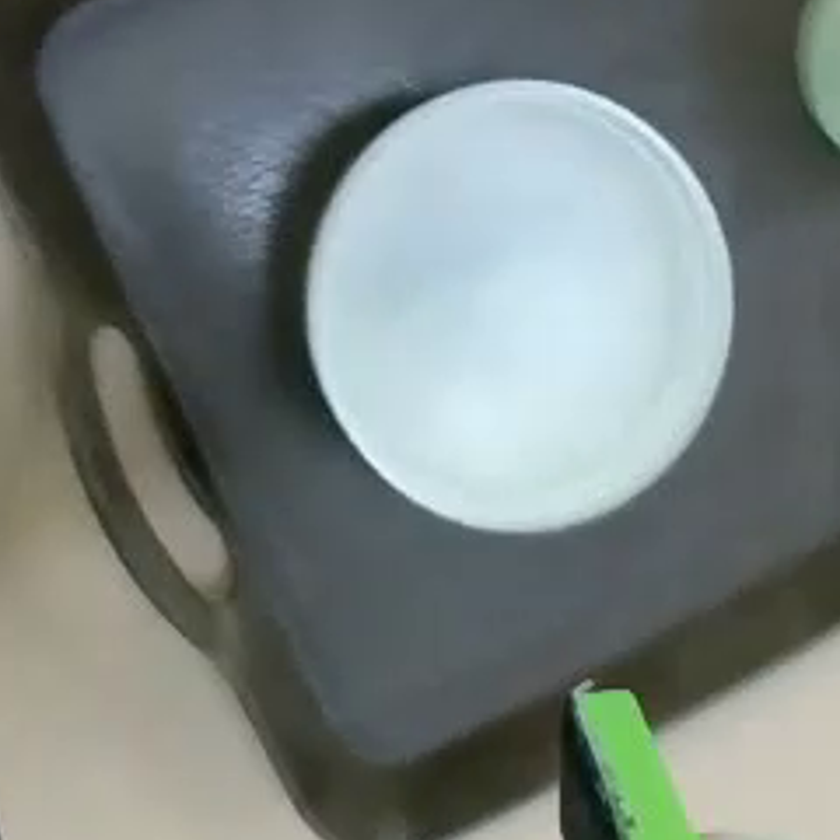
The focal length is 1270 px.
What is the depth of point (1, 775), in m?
0.367
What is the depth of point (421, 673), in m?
0.390
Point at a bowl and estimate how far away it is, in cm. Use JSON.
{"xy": [519, 285], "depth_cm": 36.8}
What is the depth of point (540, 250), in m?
0.366
